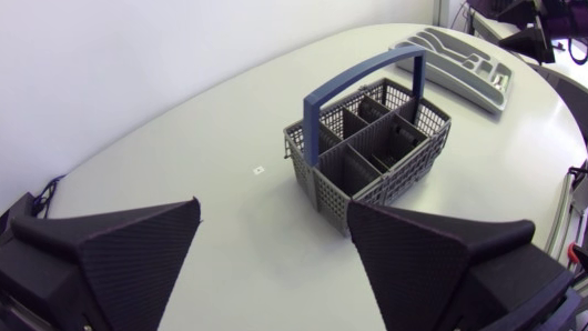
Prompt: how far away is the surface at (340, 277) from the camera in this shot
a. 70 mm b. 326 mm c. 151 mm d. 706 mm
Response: b

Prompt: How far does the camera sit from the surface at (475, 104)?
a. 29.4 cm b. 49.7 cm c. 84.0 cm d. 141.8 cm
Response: b

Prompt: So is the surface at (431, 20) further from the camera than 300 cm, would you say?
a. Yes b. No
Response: b

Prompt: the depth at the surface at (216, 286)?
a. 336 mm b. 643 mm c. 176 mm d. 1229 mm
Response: a

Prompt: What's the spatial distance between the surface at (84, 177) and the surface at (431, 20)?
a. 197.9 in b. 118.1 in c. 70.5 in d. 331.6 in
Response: c

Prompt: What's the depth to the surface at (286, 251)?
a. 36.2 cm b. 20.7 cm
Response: a

